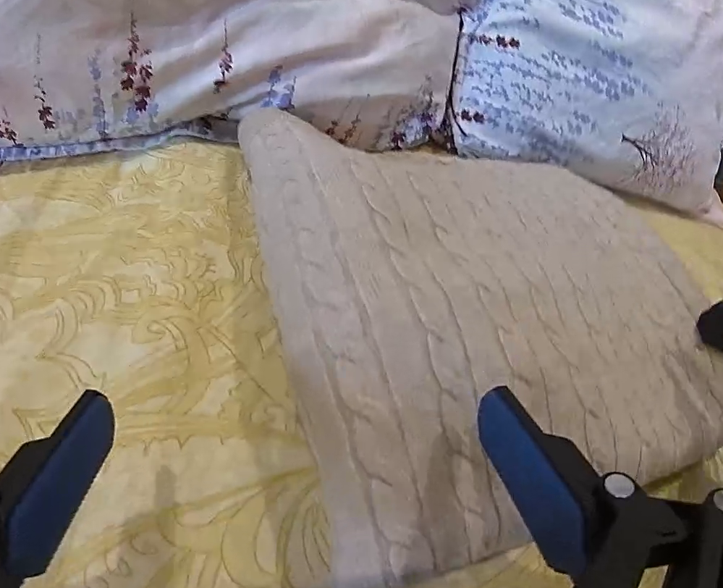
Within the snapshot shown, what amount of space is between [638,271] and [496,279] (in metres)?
0.117

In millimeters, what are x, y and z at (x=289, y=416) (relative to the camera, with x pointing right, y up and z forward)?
(-27, -47, 165)

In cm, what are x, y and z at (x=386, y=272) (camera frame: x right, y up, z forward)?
(0.8, 0.7, 14.7)

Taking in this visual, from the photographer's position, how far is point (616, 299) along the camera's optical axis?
192 mm

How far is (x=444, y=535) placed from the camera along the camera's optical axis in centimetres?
11.1

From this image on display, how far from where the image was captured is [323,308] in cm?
13.9

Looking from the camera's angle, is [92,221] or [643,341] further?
[92,221]

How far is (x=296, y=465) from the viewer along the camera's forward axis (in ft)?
0.501

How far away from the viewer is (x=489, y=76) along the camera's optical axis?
30.0cm

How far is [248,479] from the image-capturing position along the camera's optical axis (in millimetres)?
145

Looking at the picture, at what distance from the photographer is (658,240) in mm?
239

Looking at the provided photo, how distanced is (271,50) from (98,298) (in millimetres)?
176

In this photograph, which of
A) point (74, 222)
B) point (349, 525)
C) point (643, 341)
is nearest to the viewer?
point (349, 525)

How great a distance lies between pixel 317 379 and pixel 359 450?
0.025m

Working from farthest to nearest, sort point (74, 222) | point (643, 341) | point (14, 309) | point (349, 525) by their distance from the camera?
1. point (74, 222)
2. point (643, 341)
3. point (14, 309)
4. point (349, 525)

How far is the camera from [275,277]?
156 mm

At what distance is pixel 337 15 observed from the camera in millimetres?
243

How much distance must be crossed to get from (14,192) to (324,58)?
0.215m

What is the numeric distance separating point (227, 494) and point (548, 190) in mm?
230

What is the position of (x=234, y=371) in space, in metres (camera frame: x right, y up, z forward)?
(-0.051, -0.032, 0.172)

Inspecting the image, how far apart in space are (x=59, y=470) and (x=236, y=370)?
10.3 cm

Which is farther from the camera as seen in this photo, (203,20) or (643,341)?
(203,20)
